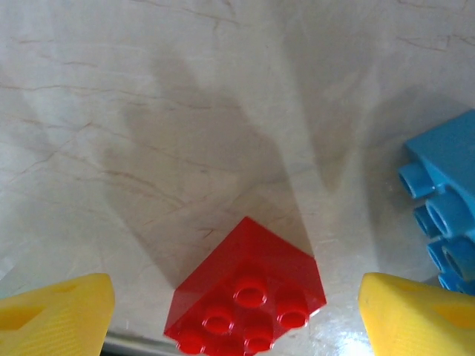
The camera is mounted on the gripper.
Is the gap between the fingertips and the blue brick at (445, 208) smaller than 0.08 m? Write 1 for yes and 0 for no.
1
My fingers vs the square red brick at (249, 297): how far apart, left to right? Report lengths in metres. Leave out the unit. Count right as positive.
+0.004
Find the depth of the square red brick at (249, 297). Report lengths in metres. Leave out the unit.
0.084
